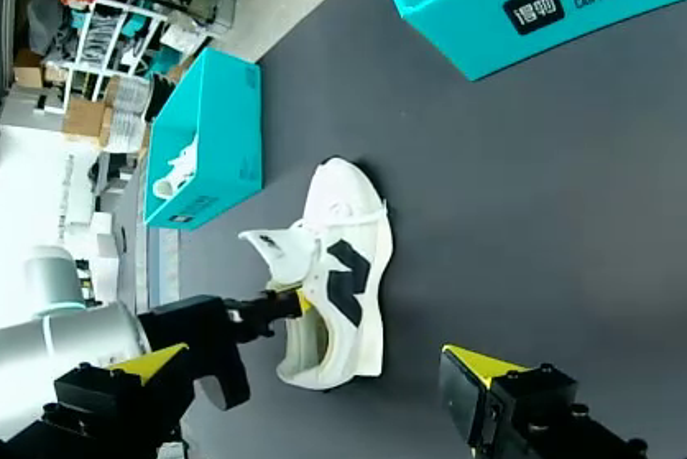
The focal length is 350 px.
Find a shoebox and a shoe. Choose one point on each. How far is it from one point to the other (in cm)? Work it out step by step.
Shoebox: at (212, 109), depth ≈ 60.3 cm
Shoe: at (332, 255), depth ≈ 39.6 cm
Gap across the image ≈ 33.2 cm
Depth gap = 60.3 - 39.6 = 20.7 cm
Straight-line distance = √(gap across the image² + depth gap²) = √(33.2² + 20.7²) = 39.1 cm
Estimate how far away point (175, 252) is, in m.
1.004
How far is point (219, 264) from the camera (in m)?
0.759
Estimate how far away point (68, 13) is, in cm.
221.1
